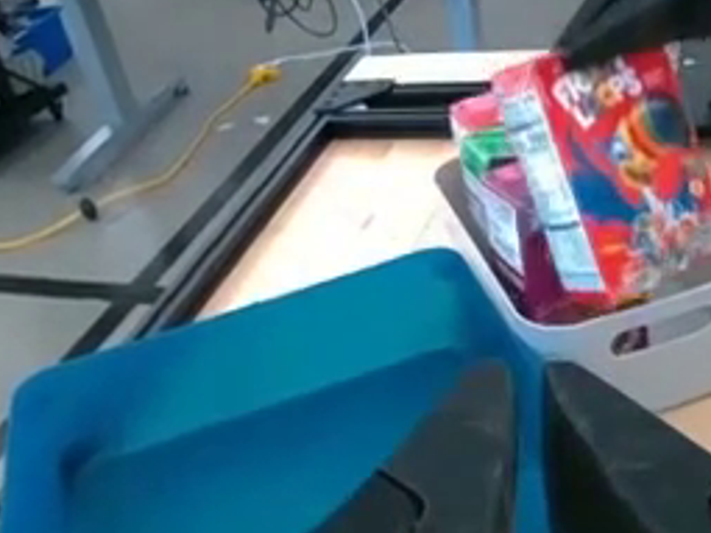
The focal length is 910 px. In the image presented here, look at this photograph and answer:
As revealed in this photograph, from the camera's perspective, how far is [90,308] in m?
2.279

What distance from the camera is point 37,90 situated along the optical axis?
3.229 metres

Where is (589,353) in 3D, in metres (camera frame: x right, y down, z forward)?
(0.118, 0.043, 0.442)

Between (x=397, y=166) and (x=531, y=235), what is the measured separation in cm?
31.8

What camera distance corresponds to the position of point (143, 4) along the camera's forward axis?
427.6cm

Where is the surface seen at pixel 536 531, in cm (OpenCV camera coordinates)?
(8.5, 12.3, 41.4)

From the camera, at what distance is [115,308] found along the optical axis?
2252mm

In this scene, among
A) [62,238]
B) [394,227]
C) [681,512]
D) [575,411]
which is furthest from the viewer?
[62,238]

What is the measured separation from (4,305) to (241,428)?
2002mm

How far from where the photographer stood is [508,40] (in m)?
3.035

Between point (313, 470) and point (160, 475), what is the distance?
89 millimetres

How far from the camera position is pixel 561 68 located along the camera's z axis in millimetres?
405

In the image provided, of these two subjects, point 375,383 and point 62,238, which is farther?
point 62,238

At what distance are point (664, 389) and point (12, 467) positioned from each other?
1.074 ft

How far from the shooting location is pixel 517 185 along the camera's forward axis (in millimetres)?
463

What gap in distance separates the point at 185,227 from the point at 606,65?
7.191 ft

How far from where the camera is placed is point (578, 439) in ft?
0.272

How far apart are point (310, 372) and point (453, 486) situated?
0.477m

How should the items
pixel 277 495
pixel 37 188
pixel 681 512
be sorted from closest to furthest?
pixel 681 512 < pixel 277 495 < pixel 37 188

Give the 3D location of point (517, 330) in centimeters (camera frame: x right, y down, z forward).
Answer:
(8.2, 3.2, 45.1)

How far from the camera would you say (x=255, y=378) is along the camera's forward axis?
0.544 metres

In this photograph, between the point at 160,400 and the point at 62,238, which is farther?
the point at 62,238
